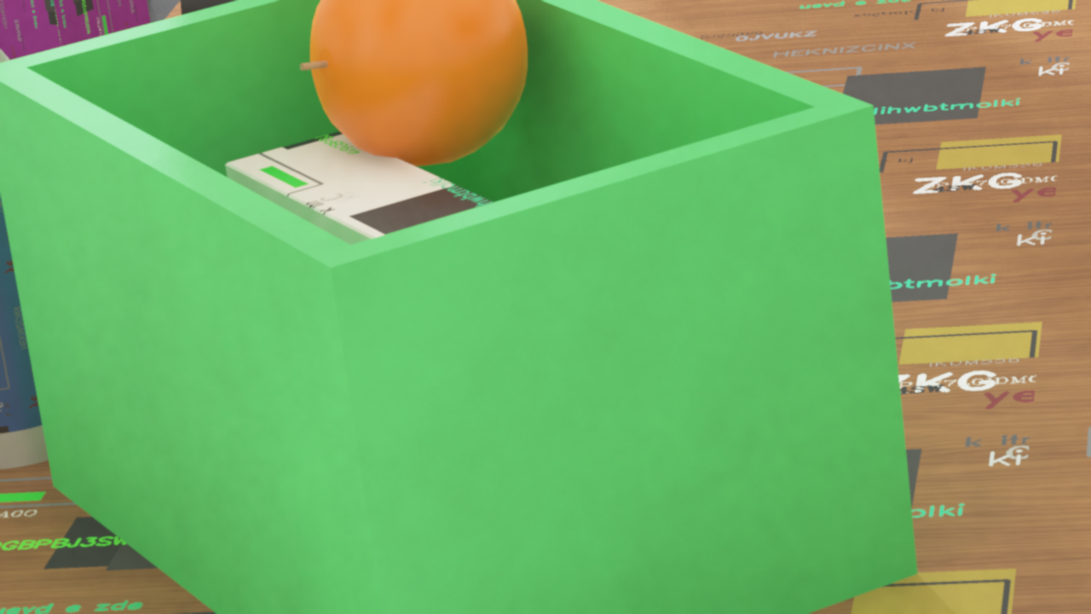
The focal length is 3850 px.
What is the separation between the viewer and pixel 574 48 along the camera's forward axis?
1.412 m

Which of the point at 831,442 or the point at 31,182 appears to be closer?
the point at 831,442

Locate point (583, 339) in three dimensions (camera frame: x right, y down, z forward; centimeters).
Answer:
(1.2, 1.0, 123.1)

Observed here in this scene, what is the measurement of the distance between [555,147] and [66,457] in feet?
0.725

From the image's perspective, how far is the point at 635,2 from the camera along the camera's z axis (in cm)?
201.2

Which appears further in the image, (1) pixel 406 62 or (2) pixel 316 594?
(1) pixel 406 62

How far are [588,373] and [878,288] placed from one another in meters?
0.112

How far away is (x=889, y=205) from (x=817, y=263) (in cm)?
41.2

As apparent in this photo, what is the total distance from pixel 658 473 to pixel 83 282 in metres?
0.251

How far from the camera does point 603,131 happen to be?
141.1 cm

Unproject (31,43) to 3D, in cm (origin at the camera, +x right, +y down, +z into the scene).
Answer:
(-24.5, -12.6, 183.3)

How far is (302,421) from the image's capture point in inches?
48.69

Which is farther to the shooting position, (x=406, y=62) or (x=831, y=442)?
(x=406, y=62)

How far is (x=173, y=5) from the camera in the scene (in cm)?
211.6

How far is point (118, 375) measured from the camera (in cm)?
138.5

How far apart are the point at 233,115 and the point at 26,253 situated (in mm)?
97

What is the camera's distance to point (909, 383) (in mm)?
1483

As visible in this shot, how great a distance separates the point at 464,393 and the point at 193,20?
0.979 feet

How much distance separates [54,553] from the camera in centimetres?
143.0

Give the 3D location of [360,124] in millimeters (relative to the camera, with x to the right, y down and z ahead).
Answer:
(-67, -67, 1400)

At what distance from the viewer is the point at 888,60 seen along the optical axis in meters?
1.867
